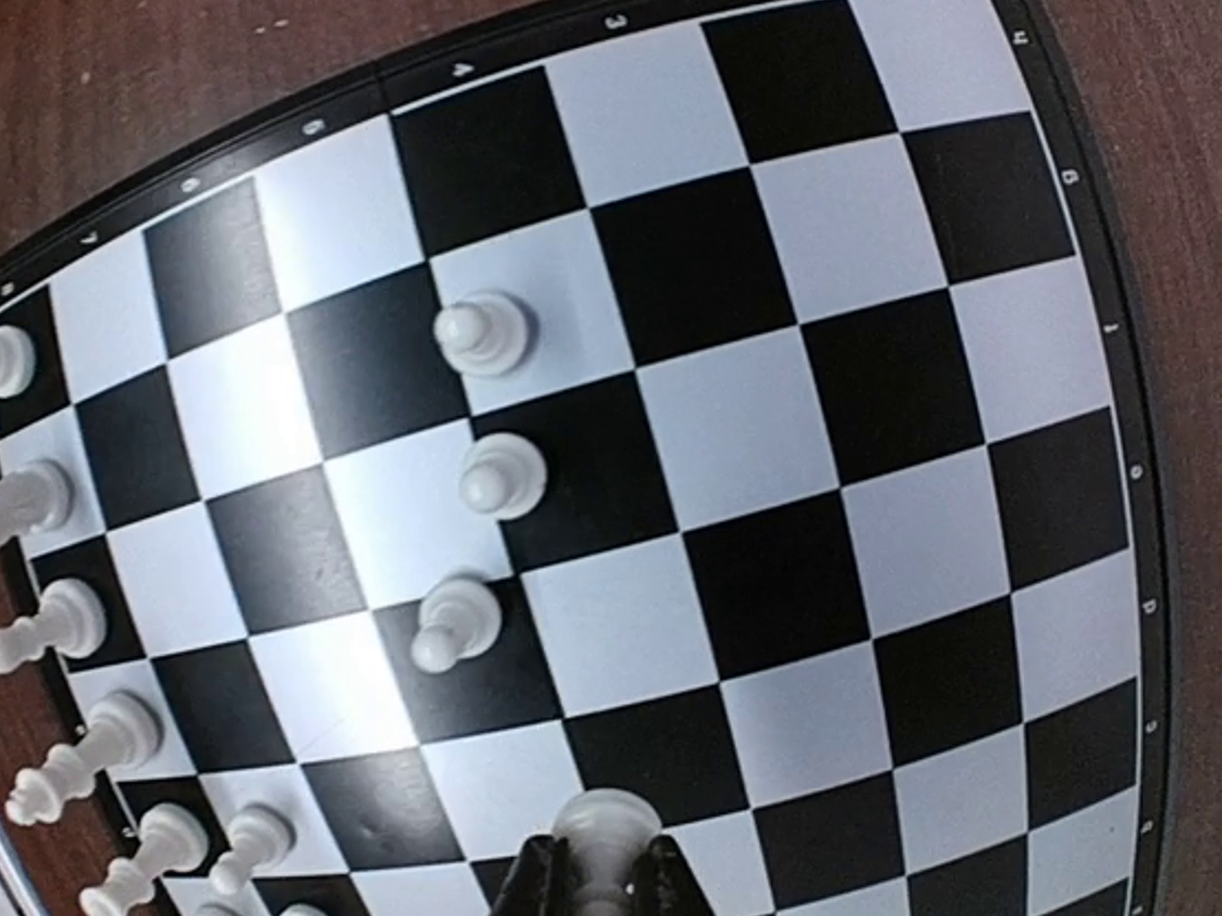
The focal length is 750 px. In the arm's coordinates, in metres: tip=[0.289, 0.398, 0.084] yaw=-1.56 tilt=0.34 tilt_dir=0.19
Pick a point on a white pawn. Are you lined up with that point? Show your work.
White pawn: pixel (602, 822)
Spot straight below the gripper: (602, 865)
Gap right in the picture: about 0.000 m
Gap up in the picture: about 0.007 m
Picture right, in the arm's axes = (cos(yaw), sin(yaw)) = (cos(-1.56), sin(-1.56)) = (0.011, -1.000)
Picture up, in the arm's axes = (-sin(yaw), cos(yaw)) = (1.000, 0.011)
Move = gap right * picture right + gap up * picture up = 0.000 * (0.011, -1.000) + 0.007 * (1.000, 0.011) = (0.007, 0.000) m
New position = tip + move = (0.289, 0.398) + (0.007, 0.000) = (0.296, 0.398) m
Distance to move = sqrt(0.007^2 + 0.000^2) = 0.007 m
Lined up (within 0.02 m)? 0.007 < 0.02, so yes
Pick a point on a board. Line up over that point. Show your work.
Board: pixel (800, 384)
Spot straight below the gripper: (602, 865)
Gap right in the picture: about 0.035 m
Gap up in the picture: about 0.066 m
Picture right, in the arm's axes = (cos(yaw), sin(yaw)) = (cos(-1.56), sin(-1.56)) = (0.011, -1.000)
Picture up, in the arm's axes = (-sin(yaw), cos(yaw)) = (1.000, 0.011)
Move = gap right * picture right + gap up * picture up = 0.035 * (0.011, -1.000) + 0.066 * (1.000, 0.011) = (0.066, -0.034) m
New position = tip + move = (0.289, 0.398) + (0.066, -0.034) = (0.355, 0.364) m
Distance to move = sqrt(0.066^2 + (-0.034)^2) = 0.074 m
Lined up to begin with (within 0.02 m)? 0.074 >= 0.02, so no
